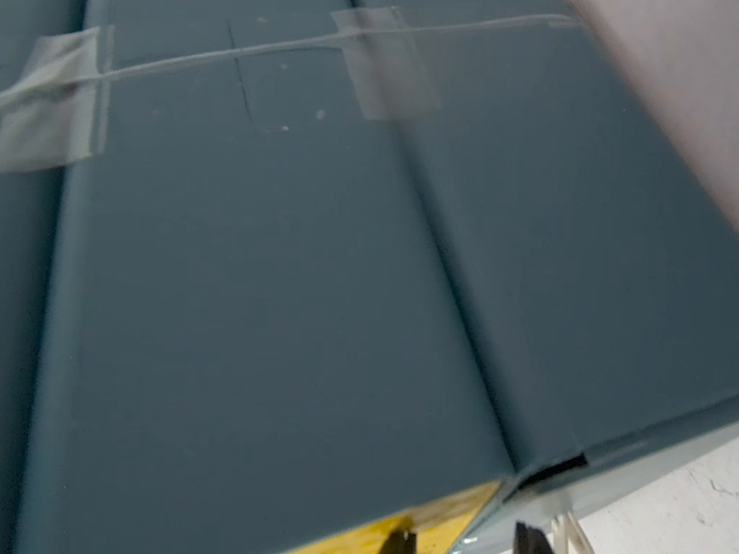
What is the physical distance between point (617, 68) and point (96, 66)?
0.135 meters

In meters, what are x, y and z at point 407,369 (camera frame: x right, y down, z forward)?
(0.007, 0.015, 0.082)

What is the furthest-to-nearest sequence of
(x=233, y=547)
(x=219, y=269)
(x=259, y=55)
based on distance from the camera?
1. (x=259, y=55)
2. (x=219, y=269)
3. (x=233, y=547)

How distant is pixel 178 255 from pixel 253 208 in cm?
1.5

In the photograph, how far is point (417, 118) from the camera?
0.111 meters

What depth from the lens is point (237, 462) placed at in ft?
0.252

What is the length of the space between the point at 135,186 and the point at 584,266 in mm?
89

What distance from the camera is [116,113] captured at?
0.366ft

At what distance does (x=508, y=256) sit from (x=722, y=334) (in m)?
0.045

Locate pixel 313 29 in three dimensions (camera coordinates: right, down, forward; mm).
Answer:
(-13, -58, 127)

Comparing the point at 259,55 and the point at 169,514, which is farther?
the point at 259,55

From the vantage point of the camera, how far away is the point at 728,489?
121 millimetres

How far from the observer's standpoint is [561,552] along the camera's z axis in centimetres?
21.8

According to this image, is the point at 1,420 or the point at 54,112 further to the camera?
the point at 54,112

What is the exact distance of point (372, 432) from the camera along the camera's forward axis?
0.078m

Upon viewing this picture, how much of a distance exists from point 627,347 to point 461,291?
0.033m

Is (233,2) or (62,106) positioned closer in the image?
(62,106)

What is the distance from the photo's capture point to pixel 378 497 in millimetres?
73

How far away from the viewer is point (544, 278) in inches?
3.56

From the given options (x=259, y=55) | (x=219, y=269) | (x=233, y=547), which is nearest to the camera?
(x=233, y=547)

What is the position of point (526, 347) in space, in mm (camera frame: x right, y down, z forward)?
(29, 12, 83)

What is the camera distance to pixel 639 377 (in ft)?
0.261

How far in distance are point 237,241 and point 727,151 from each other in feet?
0.368
